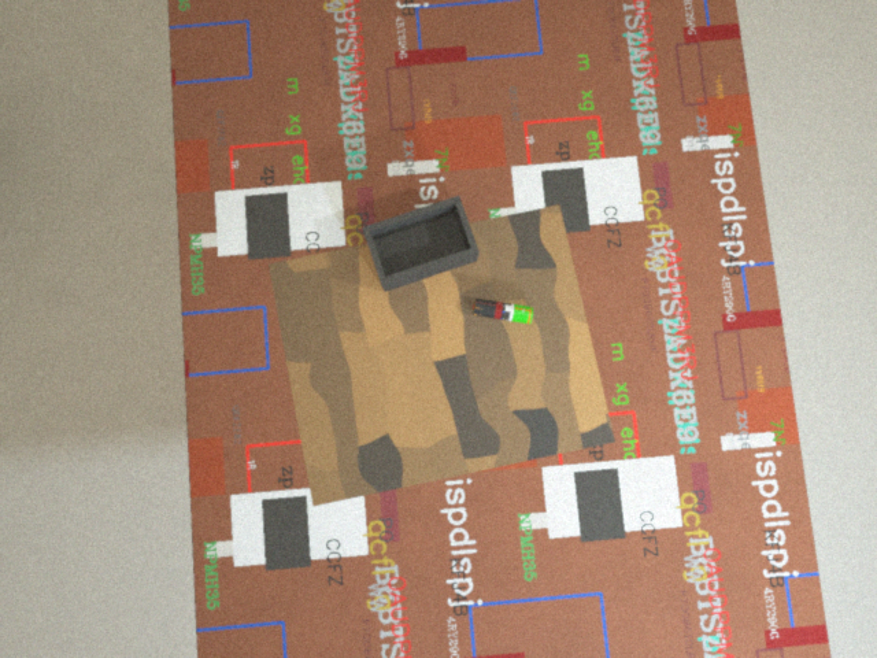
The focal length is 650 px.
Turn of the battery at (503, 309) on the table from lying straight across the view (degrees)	9 degrees
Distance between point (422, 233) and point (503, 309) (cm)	13.7 cm
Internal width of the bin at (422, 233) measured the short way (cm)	5.7 cm
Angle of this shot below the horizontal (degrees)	84 degrees
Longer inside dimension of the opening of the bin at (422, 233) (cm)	10.5 cm
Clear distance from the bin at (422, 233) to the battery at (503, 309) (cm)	4.5 cm
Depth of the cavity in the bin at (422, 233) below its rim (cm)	4.2 cm
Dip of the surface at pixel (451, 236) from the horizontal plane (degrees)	0 degrees
